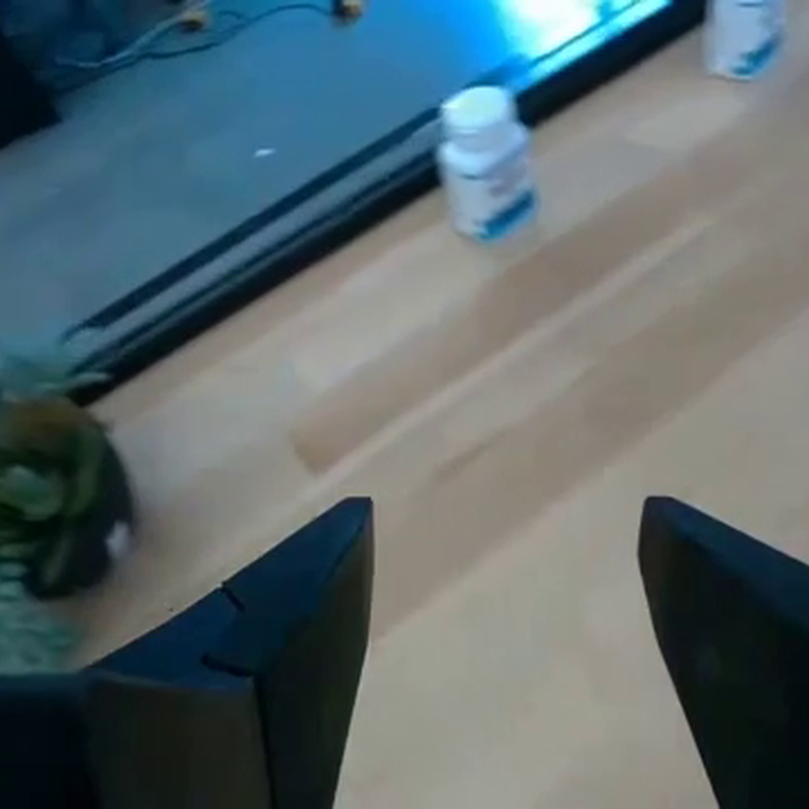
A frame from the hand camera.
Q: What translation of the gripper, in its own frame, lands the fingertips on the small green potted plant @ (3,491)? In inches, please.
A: 7.3in left, 3.0in down, 6.7in forward
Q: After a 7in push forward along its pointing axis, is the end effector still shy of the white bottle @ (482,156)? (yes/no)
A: Yes
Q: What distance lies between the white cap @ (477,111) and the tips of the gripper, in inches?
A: 14.2in
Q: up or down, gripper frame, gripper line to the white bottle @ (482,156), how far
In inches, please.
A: 2.0in up
